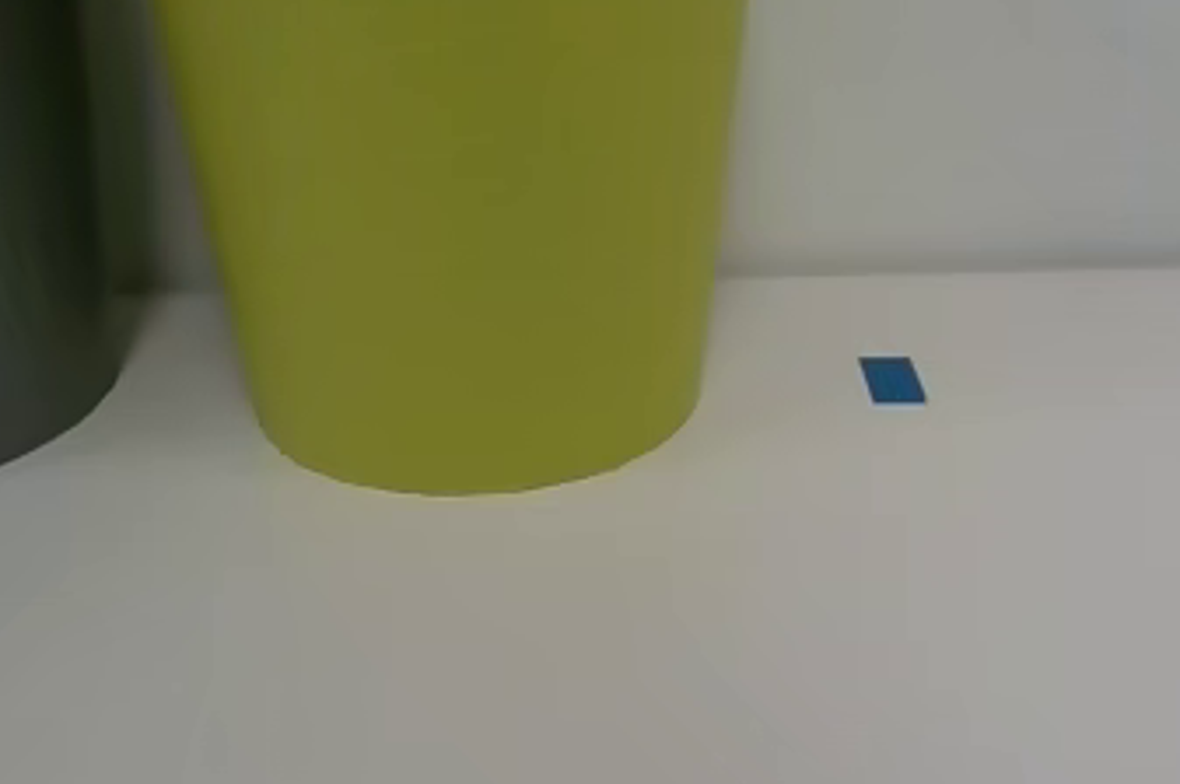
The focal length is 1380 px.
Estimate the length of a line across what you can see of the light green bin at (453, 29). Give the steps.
True size ≈ 16.5 cm
Opposite edges: (169, 66), (737, 66)
Size in pixels = 737 - 169 = 568 px
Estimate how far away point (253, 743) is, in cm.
32.6
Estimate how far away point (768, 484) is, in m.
0.430
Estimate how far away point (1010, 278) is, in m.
0.577
